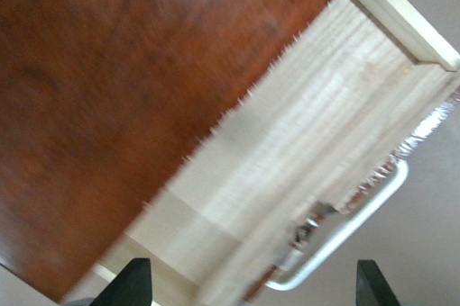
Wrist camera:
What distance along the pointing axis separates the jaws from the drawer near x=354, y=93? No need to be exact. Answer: 15 centimetres
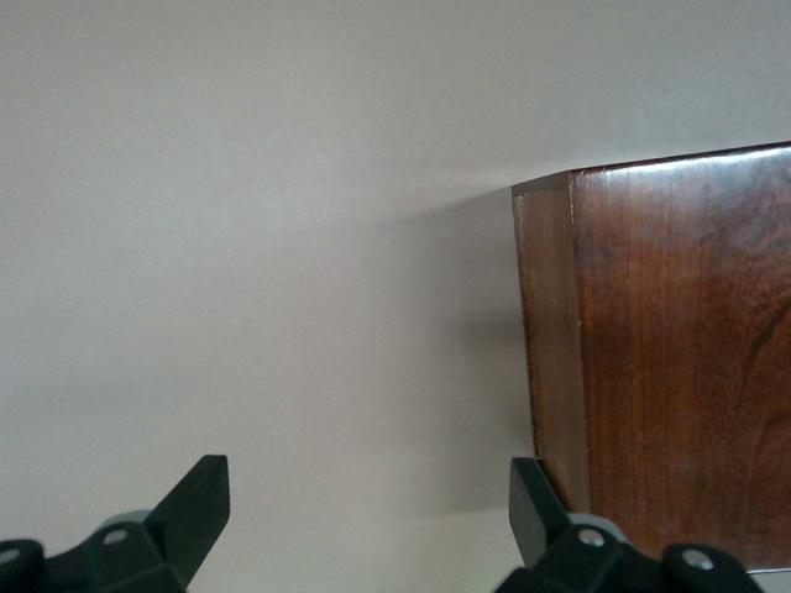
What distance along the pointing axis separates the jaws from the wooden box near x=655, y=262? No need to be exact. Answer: 20 centimetres
